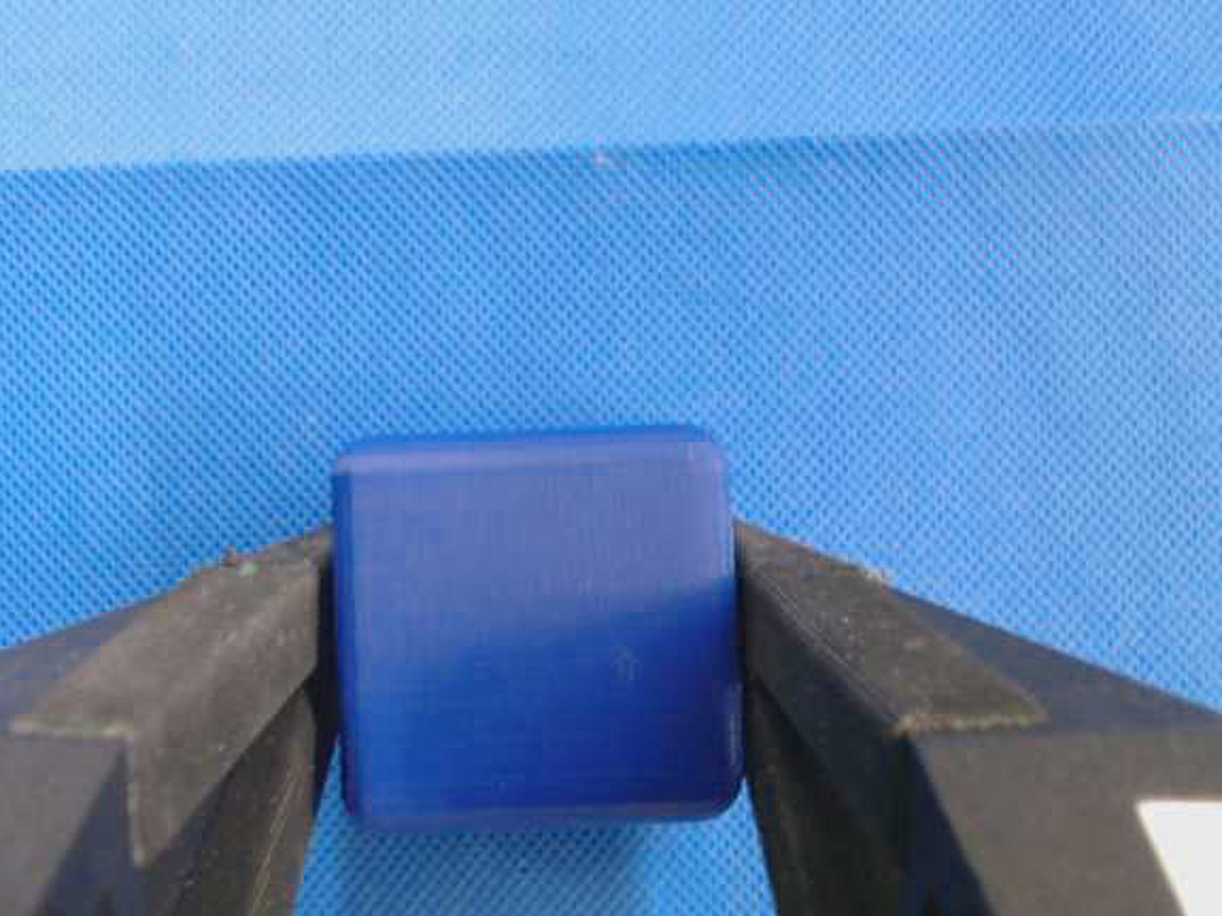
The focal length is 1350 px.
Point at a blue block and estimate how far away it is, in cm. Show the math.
Position in the image: (534, 623)
Edges: (338, 636), (736, 619)
Apparent size = sqrt((736 - 338)**2 + (636 - 619)**2) = 398 px
Physical size ~ 4.1 cm
Distance = focal length * physical size / apparent size = 1350 * 4.1 / 398 = 13.9 cm
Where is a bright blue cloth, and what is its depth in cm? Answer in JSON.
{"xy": [925, 321], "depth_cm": 18.1}
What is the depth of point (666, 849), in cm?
17.7
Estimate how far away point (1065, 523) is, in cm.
18.0
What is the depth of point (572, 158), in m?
0.182
